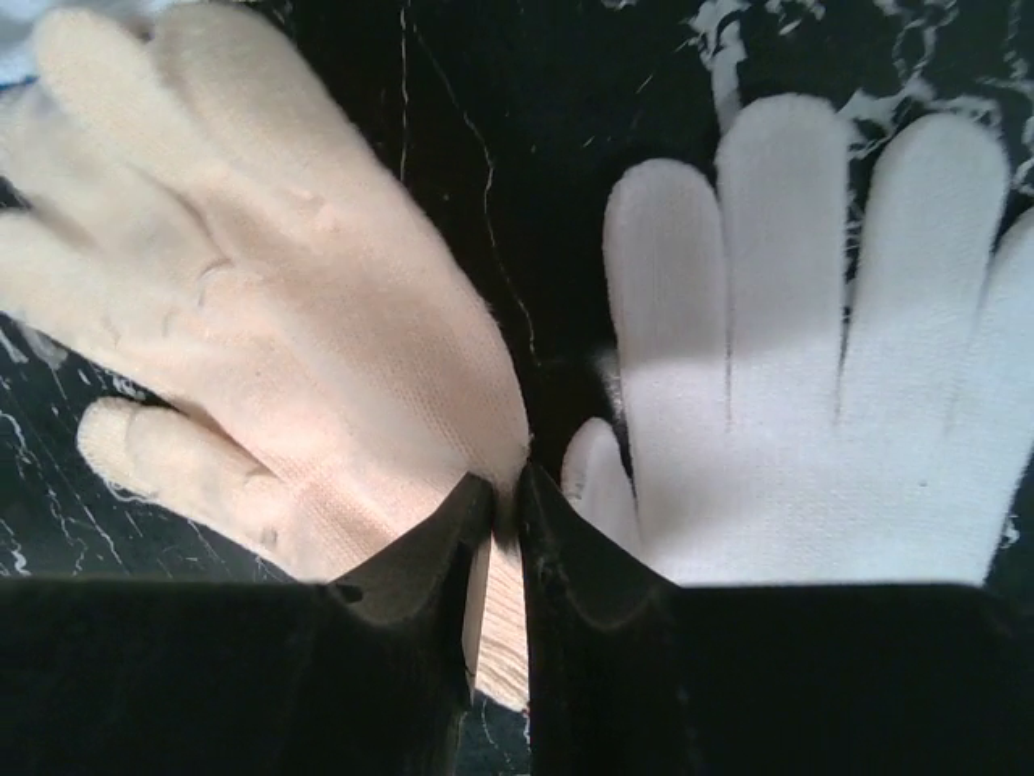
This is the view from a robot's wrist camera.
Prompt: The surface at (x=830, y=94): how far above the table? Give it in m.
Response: 0.000 m

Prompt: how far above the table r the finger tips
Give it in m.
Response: 0.040 m

